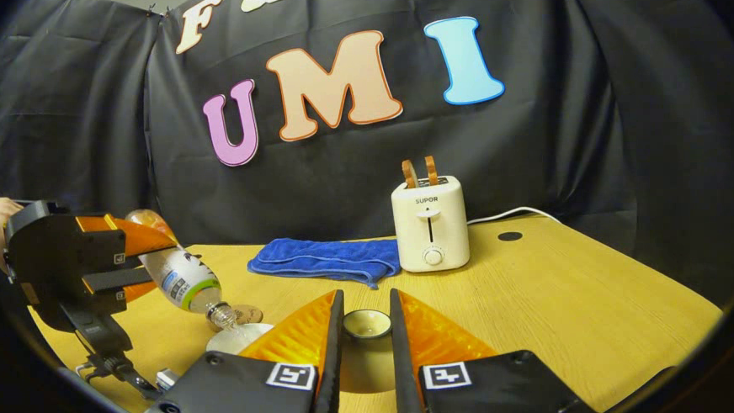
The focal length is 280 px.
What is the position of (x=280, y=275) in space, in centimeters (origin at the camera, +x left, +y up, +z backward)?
(18.5, -17.3, -54.7)

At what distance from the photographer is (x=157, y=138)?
36.64 inches

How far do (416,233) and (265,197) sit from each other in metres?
0.619

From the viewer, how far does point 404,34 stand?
669 millimetres

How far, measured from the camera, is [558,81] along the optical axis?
1.673 ft

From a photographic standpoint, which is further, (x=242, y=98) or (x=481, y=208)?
(x=242, y=98)

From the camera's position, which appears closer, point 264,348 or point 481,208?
point 264,348

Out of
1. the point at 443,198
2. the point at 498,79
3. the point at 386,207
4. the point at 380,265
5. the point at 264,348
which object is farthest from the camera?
the point at 386,207

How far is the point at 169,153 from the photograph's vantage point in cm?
93.0

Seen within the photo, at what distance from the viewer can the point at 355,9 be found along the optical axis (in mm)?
686

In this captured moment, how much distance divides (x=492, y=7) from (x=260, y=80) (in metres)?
0.838

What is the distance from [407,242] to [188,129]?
102.1 cm

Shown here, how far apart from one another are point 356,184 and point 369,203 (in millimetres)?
78

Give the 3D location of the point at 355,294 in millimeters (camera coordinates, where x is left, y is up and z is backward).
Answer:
(19, -170, -434)

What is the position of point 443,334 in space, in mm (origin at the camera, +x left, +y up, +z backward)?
(-30, -58, -93)

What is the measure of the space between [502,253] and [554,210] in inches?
11.51

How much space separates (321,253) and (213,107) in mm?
812

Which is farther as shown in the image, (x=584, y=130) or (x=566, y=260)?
(x=584, y=130)

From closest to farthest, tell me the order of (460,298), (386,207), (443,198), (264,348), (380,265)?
1. (264,348)
2. (460,298)
3. (443,198)
4. (380,265)
5. (386,207)

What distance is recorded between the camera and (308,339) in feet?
0.300

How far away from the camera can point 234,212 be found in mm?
918

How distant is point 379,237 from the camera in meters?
0.824

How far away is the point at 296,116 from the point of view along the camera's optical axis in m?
0.788
